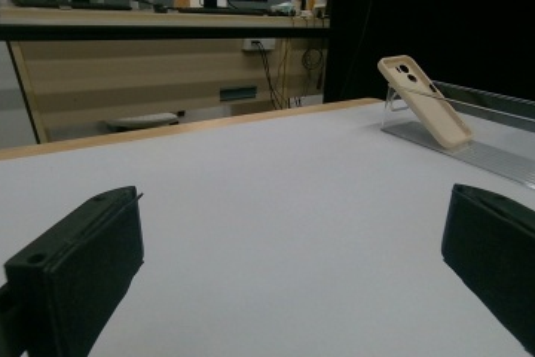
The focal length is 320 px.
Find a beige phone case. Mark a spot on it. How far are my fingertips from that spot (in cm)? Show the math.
Where the fingertips would meet: pixel (285, 199), depth ~ 11.4 cm
Beige phone case: pixel (406, 78), depth ~ 50.5 cm
Forward = object depth - fingertip depth = 50.5 - 11.4 = 39.1 cm
Right of the fingertips ~ 22.5 cm
Down from the fingertips ~ -16.6 cm
Straight-line distance = sqrt(forward**2 + right**2 + down**2) = sqrt(39.1**2 + 22.5**2 + (-16.6)**2) = 48.1 cm
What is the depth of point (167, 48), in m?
1.383
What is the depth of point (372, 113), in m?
0.600
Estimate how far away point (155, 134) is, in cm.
51.1
